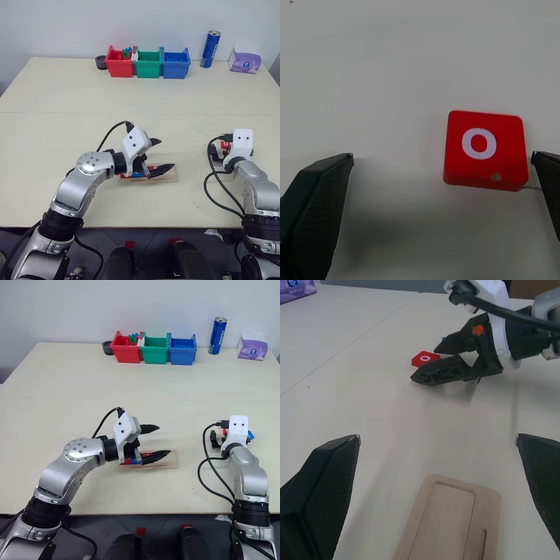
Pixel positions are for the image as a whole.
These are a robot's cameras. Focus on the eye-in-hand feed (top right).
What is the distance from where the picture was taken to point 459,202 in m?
0.107

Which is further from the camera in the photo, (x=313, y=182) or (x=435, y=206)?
(x=435, y=206)

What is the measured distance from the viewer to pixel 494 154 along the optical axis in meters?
0.103

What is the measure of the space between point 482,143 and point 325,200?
0.204ft

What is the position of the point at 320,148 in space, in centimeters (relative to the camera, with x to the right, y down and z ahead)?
(-4.3, 0.4, 11.5)

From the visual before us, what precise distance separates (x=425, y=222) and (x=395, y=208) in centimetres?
1.3

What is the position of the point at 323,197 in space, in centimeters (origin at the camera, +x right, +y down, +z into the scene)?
(-2.6, 1.6, 7.2)

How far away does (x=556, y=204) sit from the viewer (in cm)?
8.5

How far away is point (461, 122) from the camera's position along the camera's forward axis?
11.0 cm

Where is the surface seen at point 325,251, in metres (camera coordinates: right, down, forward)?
(-0.026, 0.031, 0.073)

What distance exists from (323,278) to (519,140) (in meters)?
0.084

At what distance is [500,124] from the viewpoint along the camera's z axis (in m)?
0.110

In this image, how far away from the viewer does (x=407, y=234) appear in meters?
0.098

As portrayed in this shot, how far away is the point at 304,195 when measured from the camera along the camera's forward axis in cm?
6.6

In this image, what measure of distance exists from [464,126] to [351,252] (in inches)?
2.49

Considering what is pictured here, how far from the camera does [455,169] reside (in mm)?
100

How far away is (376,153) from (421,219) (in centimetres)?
3.3

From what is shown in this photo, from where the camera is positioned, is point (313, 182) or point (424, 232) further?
point (424, 232)

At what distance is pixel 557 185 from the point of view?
0.084m
